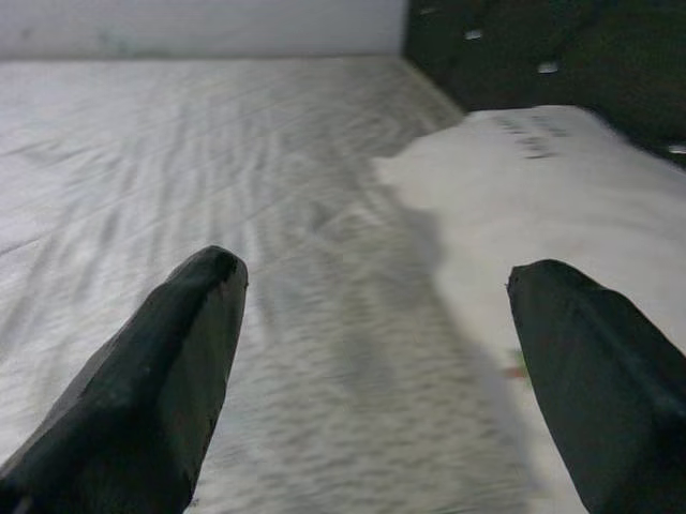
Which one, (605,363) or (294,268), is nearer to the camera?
(605,363)

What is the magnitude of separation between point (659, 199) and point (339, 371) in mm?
368

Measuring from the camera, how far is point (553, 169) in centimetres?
48.4

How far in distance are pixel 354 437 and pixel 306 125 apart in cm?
69.0

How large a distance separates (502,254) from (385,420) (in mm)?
206

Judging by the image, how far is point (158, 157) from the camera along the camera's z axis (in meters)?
0.804

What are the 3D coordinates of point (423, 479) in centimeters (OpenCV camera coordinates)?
(7.4, 20.6, 39.5)

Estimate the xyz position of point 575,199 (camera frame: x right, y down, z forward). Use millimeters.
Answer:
(237, -55, 444)

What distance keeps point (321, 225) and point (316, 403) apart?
0.301 meters

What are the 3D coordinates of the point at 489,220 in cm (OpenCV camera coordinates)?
(16.1, -3.6, 48.0)

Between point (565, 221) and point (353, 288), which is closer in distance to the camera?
point (565, 221)

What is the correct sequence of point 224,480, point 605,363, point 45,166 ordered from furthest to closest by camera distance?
point 45,166 > point 224,480 > point 605,363

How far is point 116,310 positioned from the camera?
0.524 meters

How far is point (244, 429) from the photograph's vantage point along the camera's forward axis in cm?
41.9

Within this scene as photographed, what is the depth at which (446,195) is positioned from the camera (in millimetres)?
551

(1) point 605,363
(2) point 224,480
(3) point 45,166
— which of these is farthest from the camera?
(3) point 45,166

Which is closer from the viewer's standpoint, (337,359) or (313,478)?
(313,478)

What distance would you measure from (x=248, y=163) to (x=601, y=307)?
78.0 centimetres

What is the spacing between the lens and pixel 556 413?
85mm

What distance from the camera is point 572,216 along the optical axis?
0.424 meters

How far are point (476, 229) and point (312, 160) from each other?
42.6 centimetres

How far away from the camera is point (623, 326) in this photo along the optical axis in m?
0.070

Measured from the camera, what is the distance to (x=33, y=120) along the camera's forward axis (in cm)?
89.6
